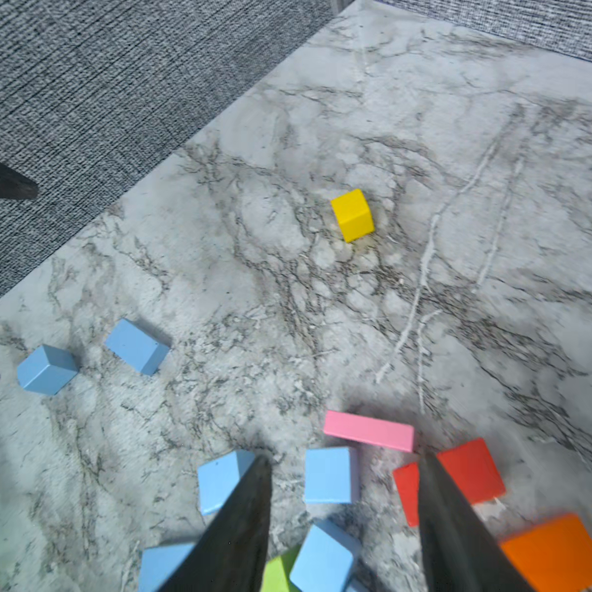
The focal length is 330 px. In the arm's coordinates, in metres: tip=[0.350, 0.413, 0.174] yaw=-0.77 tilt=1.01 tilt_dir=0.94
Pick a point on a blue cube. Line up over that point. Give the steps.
Blue cube: at (329, 474)
Going straight down, the gripper lands at: (397, 488)
Error right in the picture ≈ -0.040 m
Error up in the picture ≈ 0.007 m
Picture right, in the arm's axes = (cos(yaw), sin(yaw)) = (cos(-0.77), sin(-0.77)) = (0.718, -0.696)
Picture up, in the arm's axes = (-sin(yaw), cos(yaw)) = (0.696, 0.718)
Move = error right × picture right + error up × picture up = -0.040 × (0.718, -0.696) + 0.007 × (0.696, 0.718) = (-0.024, 0.033) m
New position = tip + move = (0.350, 0.413) + (-0.024, 0.033) = (0.326, 0.446) m
Distance to move = √((-0.024)² + 0.033²) = 0.041 m
Lined up to begin with (within 0.02 m)? 0.041 ≥ 0.02, so no
